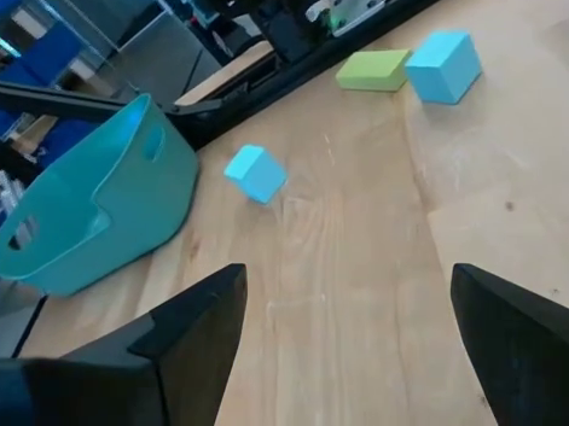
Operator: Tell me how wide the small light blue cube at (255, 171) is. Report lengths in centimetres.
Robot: 3.9 cm
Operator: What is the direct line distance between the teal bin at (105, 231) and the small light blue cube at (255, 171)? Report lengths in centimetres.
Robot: 13.6 cm
